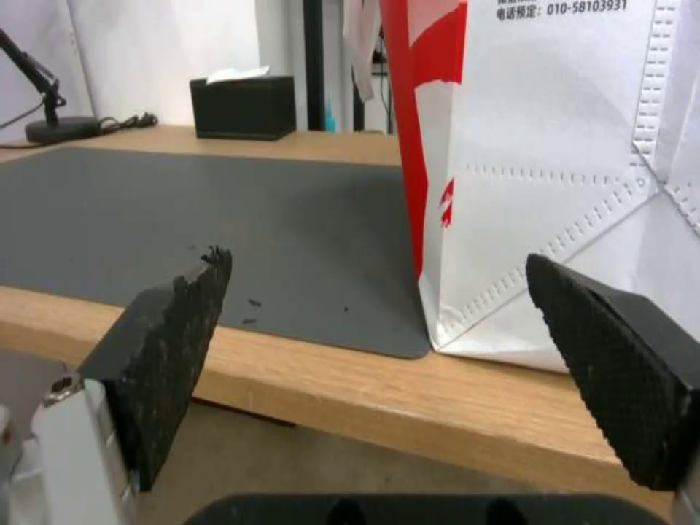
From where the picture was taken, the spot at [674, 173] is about 19.1 cm away.
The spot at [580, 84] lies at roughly 19.6 cm from the camera.
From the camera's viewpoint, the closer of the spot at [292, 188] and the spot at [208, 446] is the spot at [292, 188].
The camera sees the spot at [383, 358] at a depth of 26.6 cm.
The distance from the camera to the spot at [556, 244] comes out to 22.2 cm.
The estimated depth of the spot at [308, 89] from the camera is 99.1 cm.
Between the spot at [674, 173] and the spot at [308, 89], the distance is 91.3 cm.
